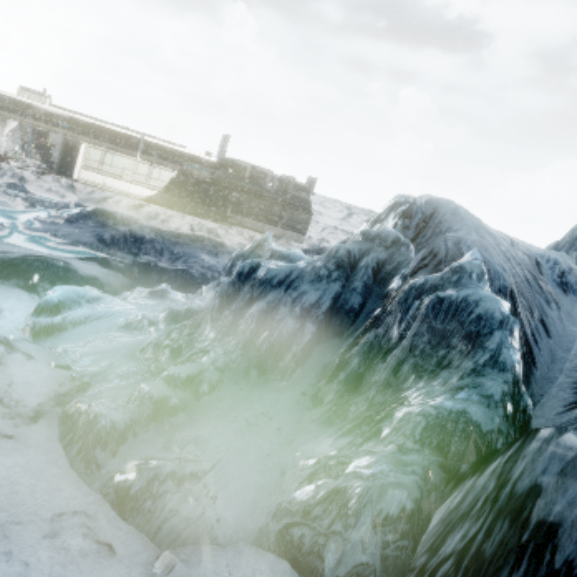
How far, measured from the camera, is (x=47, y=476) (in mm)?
6670

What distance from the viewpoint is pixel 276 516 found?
6.08 m

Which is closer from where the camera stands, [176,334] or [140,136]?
[176,334]

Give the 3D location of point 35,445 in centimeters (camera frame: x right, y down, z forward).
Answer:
(-359, 221, 714)

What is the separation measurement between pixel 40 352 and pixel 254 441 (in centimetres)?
515

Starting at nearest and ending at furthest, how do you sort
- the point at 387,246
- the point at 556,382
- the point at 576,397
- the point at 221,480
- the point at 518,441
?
the point at 518,441, the point at 221,480, the point at 576,397, the point at 556,382, the point at 387,246

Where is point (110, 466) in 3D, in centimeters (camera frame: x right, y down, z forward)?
(-239, 235, 688)

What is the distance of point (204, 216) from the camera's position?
3989 centimetres

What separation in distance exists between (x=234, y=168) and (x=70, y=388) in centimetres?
3485

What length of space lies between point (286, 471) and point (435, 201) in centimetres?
635

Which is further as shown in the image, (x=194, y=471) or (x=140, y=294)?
(x=140, y=294)

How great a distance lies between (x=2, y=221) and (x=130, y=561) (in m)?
19.9

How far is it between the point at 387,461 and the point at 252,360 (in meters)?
2.79

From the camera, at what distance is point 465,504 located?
5370 mm

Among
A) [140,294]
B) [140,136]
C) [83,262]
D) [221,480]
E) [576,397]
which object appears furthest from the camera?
[140,136]

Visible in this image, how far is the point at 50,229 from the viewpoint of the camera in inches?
844

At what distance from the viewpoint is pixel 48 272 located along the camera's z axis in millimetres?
14011

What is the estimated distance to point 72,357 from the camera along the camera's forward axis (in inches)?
386

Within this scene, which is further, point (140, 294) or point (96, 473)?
point (140, 294)

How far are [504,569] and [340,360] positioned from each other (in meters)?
3.37

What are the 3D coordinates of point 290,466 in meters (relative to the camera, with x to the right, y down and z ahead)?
(-0.03, 2.12, 6.59)

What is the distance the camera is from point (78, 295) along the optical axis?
12.3 m

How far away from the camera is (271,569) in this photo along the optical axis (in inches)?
226
